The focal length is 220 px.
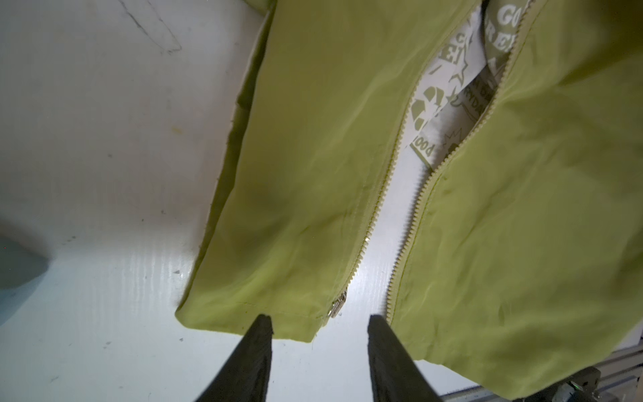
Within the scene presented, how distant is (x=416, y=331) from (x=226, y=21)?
26.8 centimetres

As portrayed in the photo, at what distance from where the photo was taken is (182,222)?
0.450 feet

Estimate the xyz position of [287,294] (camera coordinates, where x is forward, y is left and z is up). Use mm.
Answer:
(156, 23, -61)

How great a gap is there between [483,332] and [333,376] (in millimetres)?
143

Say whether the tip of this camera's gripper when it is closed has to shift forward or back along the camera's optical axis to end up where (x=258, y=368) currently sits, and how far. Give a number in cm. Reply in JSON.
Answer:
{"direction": "back", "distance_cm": 1.9}

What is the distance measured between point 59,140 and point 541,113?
0.327m

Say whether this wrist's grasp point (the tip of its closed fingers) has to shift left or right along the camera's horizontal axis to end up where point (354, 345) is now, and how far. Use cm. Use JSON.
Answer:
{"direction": "right", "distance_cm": 3.0}

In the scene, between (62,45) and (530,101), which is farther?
(530,101)

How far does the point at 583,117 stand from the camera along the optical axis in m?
0.184

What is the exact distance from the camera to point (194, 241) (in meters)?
0.141

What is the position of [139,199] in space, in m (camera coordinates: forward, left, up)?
(0.128, 0.104, 0.001)

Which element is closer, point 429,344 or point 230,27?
point 230,27

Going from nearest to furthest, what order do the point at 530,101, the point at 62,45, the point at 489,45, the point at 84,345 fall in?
the point at 62,45 → the point at 84,345 → the point at 489,45 → the point at 530,101

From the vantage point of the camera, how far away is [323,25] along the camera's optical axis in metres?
0.101

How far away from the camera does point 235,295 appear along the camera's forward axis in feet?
0.478

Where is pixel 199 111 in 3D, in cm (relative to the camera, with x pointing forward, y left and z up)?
(13.2, 7.1, 5.0)

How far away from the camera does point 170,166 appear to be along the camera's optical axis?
131 mm

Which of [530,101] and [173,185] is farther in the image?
[530,101]

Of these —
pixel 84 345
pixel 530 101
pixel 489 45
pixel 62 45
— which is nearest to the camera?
pixel 62 45

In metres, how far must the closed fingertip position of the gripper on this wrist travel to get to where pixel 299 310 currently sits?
0.072

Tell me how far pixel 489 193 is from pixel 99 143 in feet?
0.911

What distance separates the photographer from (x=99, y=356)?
0.133 metres

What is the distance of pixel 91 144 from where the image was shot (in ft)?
0.387

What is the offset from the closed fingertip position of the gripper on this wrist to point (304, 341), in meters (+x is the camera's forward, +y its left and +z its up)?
(0.074, 0.012, -0.048)

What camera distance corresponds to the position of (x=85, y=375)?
0.434 ft

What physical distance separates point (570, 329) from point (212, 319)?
0.281 m

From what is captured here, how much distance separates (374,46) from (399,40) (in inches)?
0.54
